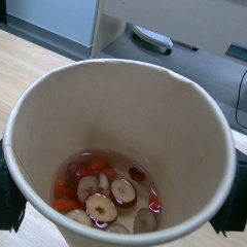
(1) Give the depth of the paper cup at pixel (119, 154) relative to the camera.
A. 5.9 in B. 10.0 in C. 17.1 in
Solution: A.
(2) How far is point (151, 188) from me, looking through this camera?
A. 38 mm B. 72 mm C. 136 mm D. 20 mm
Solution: C.
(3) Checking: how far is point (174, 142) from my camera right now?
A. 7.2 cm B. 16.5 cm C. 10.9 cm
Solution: C.
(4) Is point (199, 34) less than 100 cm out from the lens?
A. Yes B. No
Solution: B.
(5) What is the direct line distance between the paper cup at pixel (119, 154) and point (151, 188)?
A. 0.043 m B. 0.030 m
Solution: B.
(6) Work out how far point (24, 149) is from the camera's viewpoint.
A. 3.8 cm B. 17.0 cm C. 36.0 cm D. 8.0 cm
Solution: D.
